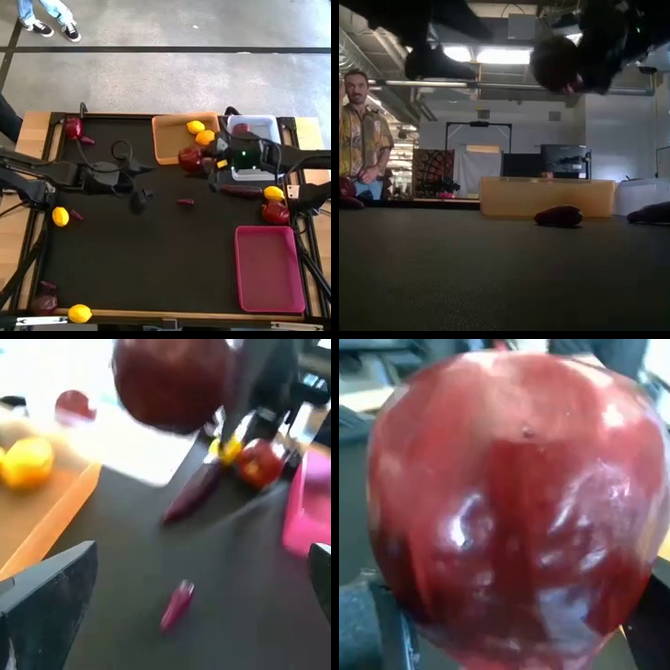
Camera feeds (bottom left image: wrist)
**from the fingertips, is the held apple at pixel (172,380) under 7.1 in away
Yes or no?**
Yes

